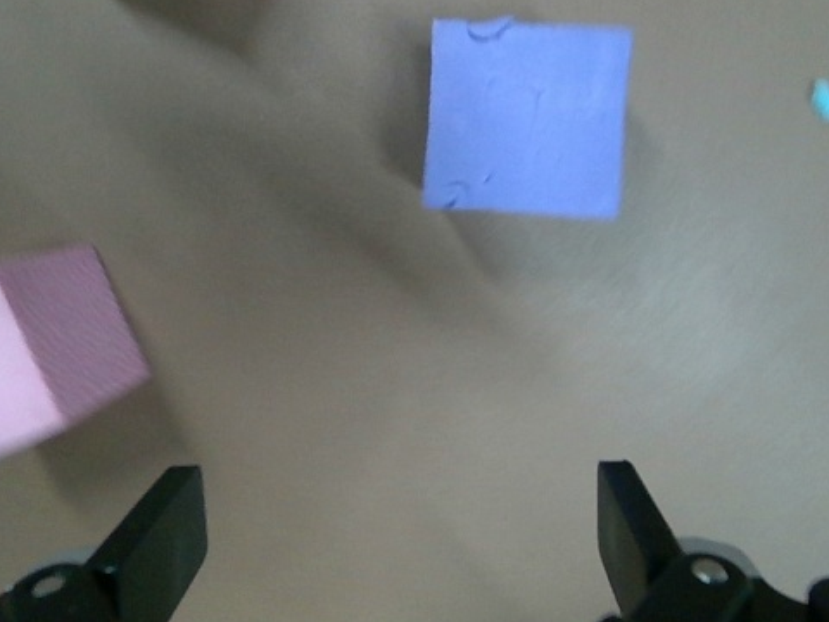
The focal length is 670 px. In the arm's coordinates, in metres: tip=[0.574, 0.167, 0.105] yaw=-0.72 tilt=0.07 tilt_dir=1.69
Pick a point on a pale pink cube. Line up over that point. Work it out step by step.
Pale pink cube: at (11, 349)
Going straight down, the gripper lands at: (430, 353)
Error right in the image ≈ -0.136 m
Error up in the image ≈ 0.017 m
Image right, in the arm's axes = (cos(yaw), sin(yaw)) = (cos(-0.72), sin(-0.72)) = (0.752, -0.659)
Image up, in the arm's axes = (-sin(yaw), cos(yaw)) = (0.659, 0.752)
Move = error right * image right + error up * image up = -0.136 * (0.752, -0.659) + 0.017 * (0.659, 0.752) = (-0.091, 0.102) m
New position = tip + move = (0.574, 0.167) + (-0.091, 0.102) = (0.483, 0.269) m
Distance to move = sqrt((-0.091)^2 + 0.102^2) = 0.137 m
Lined up already (within 0.02 m)? 0.137 >= 0.02, so no
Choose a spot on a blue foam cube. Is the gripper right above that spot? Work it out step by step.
Blue foam cube: at (529, 95)
Going straight down, the gripper lands at: (430, 353)
Error right in the image ≈ 0.037 m
Error up in the image ≈ 0.096 m
Image right, in the arm's axes = (cos(yaw), sin(yaw)) = (cos(-0.72), sin(-0.72)) = (0.752, -0.659)
Image up, in the arm's axes = (-sin(yaw), cos(yaw)) = (0.659, 0.752)
Move = error right * image right + error up * image up = 0.037 * (0.752, -0.659) + 0.096 * (0.659, 0.752) = (0.091, 0.048) m
New position = tip + move = (0.574, 0.167) + (0.091, 0.048) = (0.665, 0.215) m
Distance to move = sqrt(0.091^2 + 0.048^2) = 0.103 m
Lined up (within 0.02 m)? 0.103 >= 0.02, so no
